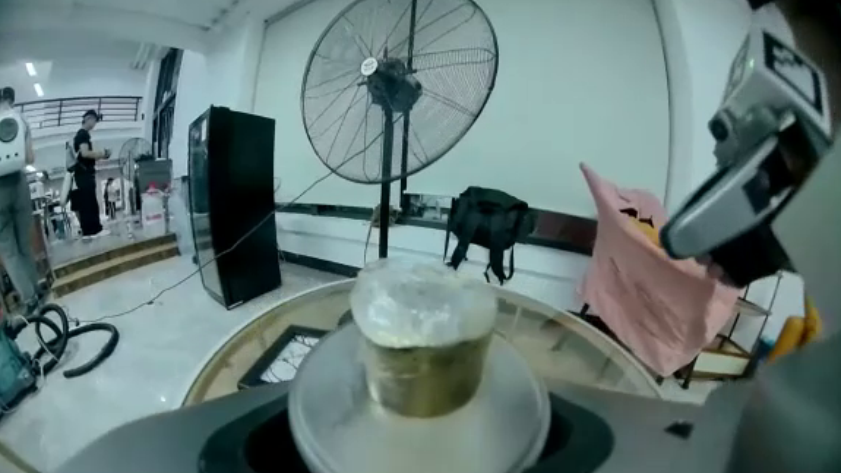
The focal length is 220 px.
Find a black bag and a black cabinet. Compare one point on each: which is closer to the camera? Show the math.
Black bag: pixel (487, 224), depth ≈ 119.1 cm
Black cabinet: pixel (242, 221), depth ≈ 105.6 cm
Compare the depths: 105.6 < 119.1
Answer: black cabinet
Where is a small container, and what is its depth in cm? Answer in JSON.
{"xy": [421, 377], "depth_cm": 6.6}
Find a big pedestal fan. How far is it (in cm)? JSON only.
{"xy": [402, 75], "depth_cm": 66.0}
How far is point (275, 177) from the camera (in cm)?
192.0
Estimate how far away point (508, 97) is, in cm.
114.2
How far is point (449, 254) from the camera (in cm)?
133.9
